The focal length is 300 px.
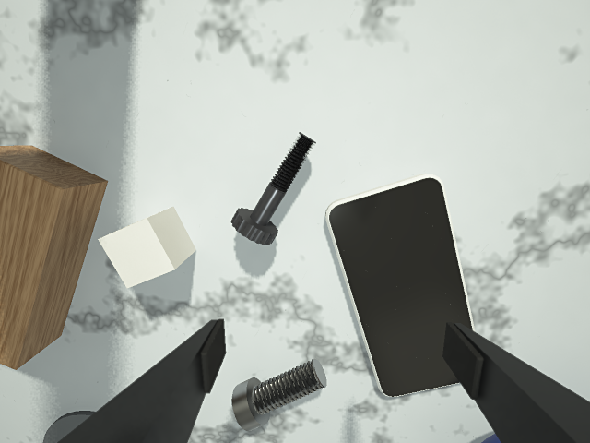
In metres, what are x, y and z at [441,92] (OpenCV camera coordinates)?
(0.084, -0.074, 0.173)

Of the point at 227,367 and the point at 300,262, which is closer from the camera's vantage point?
the point at 300,262

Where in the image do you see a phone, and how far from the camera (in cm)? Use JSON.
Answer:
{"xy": [402, 279], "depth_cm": 19.5}

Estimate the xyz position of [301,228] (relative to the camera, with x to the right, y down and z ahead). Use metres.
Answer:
(0.005, 0.005, 0.198)

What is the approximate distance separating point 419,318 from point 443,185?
0.090 meters

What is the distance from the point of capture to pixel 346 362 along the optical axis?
0.730 ft

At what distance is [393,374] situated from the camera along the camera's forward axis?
8.39 inches

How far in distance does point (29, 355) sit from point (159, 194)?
0.140m

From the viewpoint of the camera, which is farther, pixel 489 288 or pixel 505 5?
pixel 489 288

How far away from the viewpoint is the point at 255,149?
0.614ft

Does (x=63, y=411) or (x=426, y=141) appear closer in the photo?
(x=426, y=141)

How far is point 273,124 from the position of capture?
183mm

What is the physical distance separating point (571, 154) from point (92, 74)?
290 millimetres

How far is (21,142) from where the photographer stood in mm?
195

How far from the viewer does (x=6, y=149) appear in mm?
173

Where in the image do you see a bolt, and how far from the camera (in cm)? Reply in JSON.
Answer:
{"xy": [272, 197], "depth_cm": 17.4}

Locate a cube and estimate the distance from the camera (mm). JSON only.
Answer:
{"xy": [148, 247], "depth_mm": 172}

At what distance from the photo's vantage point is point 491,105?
0.173 metres

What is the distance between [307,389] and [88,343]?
0.562ft

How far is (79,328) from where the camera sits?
22.8 centimetres

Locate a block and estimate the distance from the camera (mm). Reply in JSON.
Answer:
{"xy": [41, 245], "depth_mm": 171}
